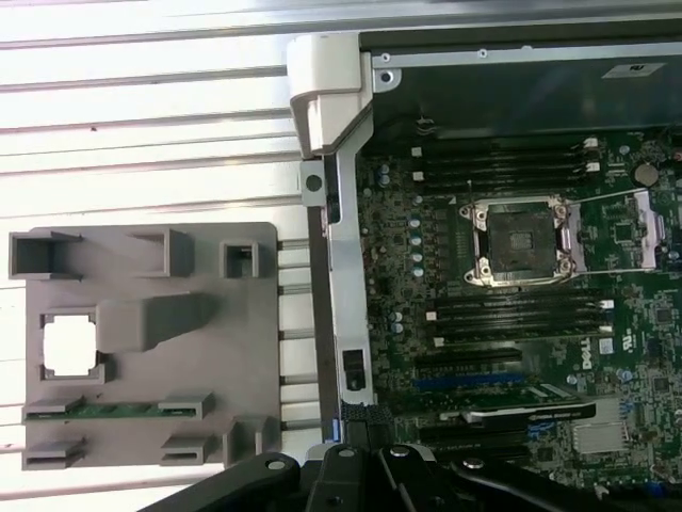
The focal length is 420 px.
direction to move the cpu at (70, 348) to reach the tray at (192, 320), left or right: right
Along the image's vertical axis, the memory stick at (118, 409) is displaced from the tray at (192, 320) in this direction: down.
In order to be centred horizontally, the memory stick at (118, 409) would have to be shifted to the right.
